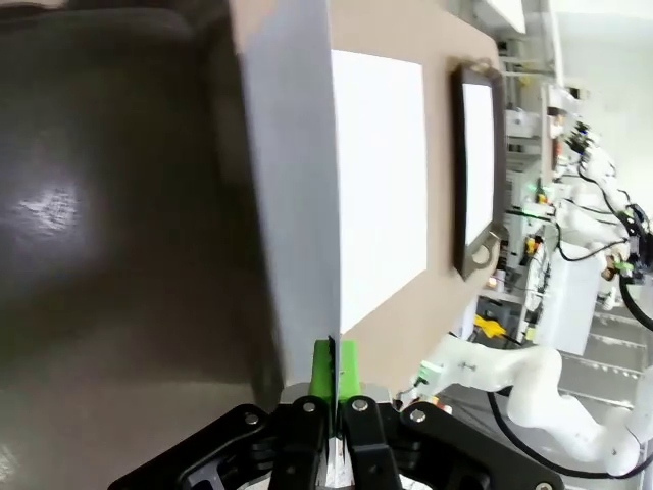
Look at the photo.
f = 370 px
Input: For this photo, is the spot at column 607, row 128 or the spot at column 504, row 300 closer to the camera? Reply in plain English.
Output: Looking at the spot at column 607, row 128 and the spot at column 504, row 300, what sits nearer the lens is the spot at column 504, row 300.
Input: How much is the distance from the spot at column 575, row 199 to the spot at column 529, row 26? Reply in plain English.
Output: The segment joining the spot at column 575, row 199 and the spot at column 529, row 26 has a length of 6.9 ft.
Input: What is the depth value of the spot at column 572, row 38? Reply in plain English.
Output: The spot at column 572, row 38 is at a depth of 10.9 ft.
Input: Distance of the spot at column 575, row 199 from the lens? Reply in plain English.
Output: The distance from the camera to the spot at column 575, row 199 is 7.1 ft.
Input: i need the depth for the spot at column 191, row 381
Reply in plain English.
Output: Seen from the camera, the spot at column 191, row 381 lies at a depth of 0.8 ft.
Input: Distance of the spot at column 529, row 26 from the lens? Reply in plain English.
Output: The spot at column 529, row 26 lies at roughly 9.4 ft from the camera.
